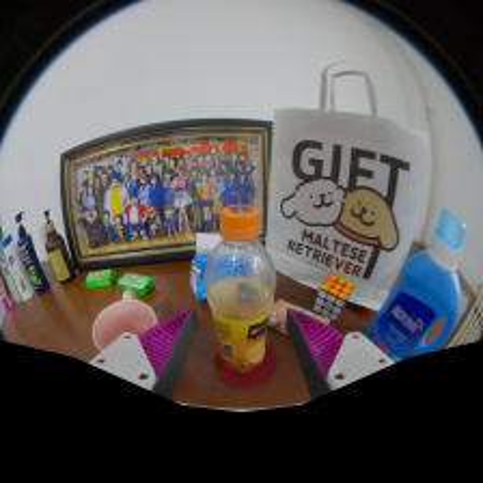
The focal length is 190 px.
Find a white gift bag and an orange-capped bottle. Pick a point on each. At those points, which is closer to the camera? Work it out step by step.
White gift bag: at (350, 192), depth ≈ 27.0 cm
Orange-capped bottle: at (240, 274), depth ≈ 14.8 cm
Comparison: 14.8 < 27.0
Closer: orange-capped bottle
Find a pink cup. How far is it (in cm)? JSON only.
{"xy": [128, 313], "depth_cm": 20.3}
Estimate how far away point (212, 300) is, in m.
0.162
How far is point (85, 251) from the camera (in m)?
0.398
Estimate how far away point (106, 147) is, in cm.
33.9
